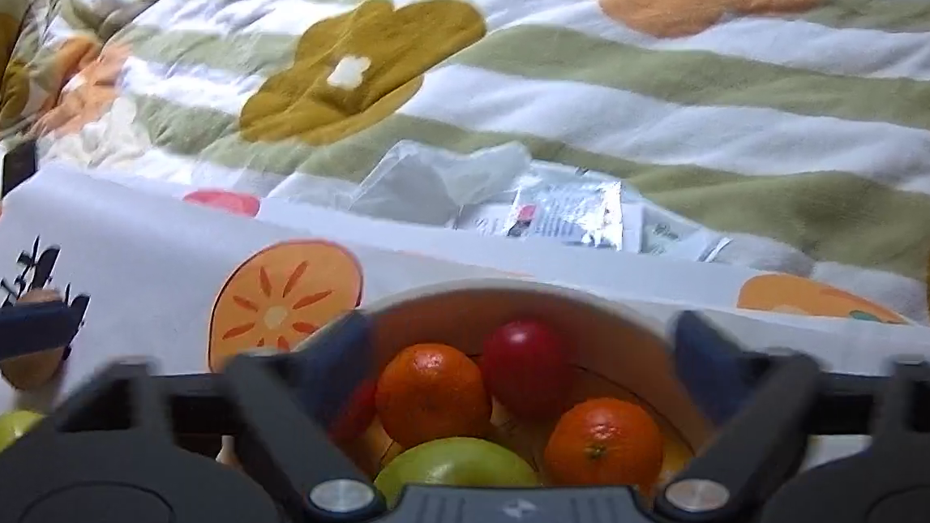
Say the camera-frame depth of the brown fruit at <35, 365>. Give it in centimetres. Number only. 24.2
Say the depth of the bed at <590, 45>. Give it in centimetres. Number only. 57.7
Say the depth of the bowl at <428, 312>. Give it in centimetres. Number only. 20.5
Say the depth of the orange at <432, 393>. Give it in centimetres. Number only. 18.4
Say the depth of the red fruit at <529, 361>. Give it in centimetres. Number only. 18.7
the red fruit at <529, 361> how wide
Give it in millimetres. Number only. 31
